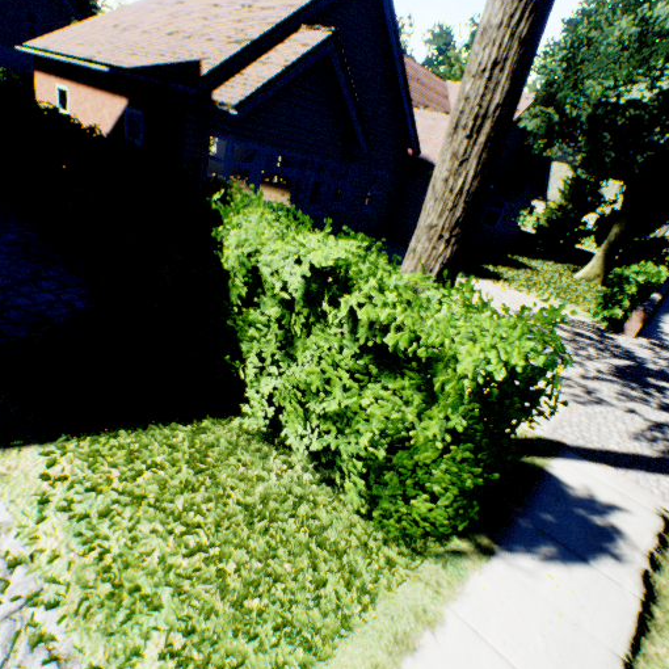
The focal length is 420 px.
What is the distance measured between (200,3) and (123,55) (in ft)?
10.3

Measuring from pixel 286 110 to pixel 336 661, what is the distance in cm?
1157

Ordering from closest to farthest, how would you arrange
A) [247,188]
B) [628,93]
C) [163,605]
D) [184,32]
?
[163,605], [184,32], [628,93], [247,188]

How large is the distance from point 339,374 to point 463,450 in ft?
3.97

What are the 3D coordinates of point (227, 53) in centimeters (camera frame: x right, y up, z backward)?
(-255, 659, -1020)

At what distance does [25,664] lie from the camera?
2.25 metres

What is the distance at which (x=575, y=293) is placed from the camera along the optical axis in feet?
59.2

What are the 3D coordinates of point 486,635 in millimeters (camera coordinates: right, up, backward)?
(1143, -2292, -3112)

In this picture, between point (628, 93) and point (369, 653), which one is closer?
point (369, 653)

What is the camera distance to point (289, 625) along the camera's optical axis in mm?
2870

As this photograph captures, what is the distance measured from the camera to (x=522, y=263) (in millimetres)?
22897

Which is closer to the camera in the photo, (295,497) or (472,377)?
(472,377)

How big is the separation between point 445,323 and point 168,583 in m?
2.72

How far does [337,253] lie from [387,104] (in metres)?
14.3

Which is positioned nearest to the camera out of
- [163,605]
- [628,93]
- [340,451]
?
[163,605]

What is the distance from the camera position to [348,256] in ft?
12.1

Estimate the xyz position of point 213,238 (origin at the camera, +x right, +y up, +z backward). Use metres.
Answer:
(-1.37, 1.06, -4.70)

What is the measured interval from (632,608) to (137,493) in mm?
4494

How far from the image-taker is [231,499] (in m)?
3.74

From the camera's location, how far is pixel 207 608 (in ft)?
9.07

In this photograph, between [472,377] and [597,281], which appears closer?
[472,377]

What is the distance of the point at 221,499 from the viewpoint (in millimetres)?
3640

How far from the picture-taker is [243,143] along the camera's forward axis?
34.4ft
